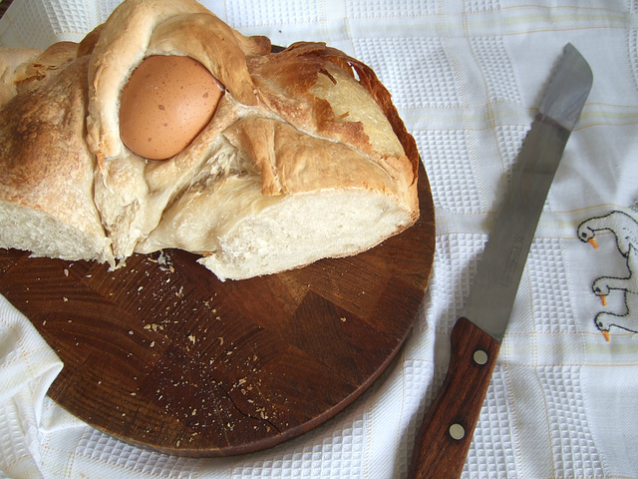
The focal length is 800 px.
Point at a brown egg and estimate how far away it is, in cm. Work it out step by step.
Pixel: (166, 105)
Edges: (131, 150), (199, 63)
Span in pixels = sqrt((199 - 131)^2 + (150 - 63)^2) = 110 px
Actual span ≈ 5.2 cm
Depth = focal length * actual span / span in pixels = 800 * 5.2 / 110 = 37.8 cm
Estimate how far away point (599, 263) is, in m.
0.486
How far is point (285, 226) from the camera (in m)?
0.399
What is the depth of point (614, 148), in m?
0.527
